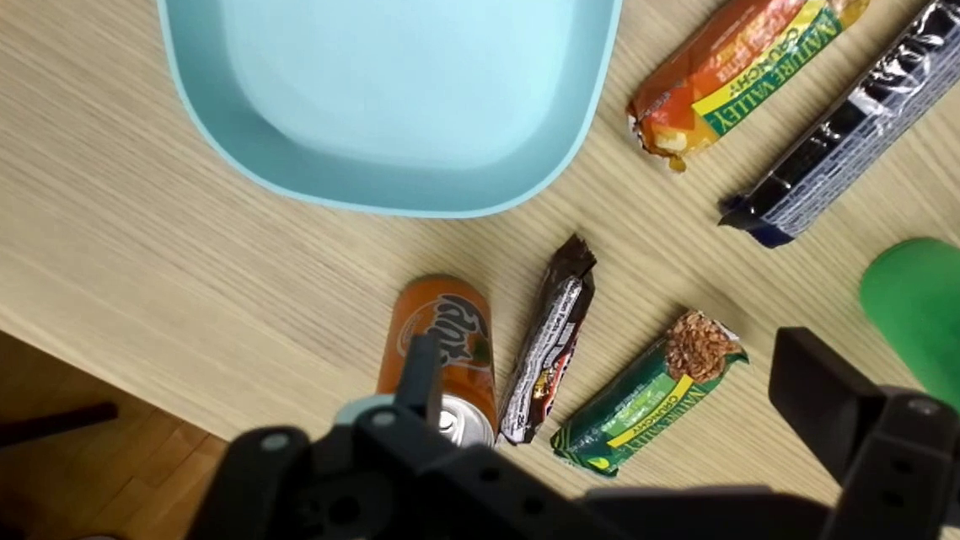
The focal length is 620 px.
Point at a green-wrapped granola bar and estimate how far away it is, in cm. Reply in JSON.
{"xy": [651, 407], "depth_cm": 36.2}
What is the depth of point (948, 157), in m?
0.317
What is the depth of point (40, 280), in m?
0.344
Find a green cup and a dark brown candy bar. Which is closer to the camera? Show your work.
Green cup: at (946, 318), depth ≈ 30.3 cm
Dark brown candy bar: at (547, 350), depth ≈ 34.2 cm
Depths: 30.3 < 34.2
Closer to the camera: green cup
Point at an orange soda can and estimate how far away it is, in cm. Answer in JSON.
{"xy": [430, 323], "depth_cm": 30.7}
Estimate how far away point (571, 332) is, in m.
0.336
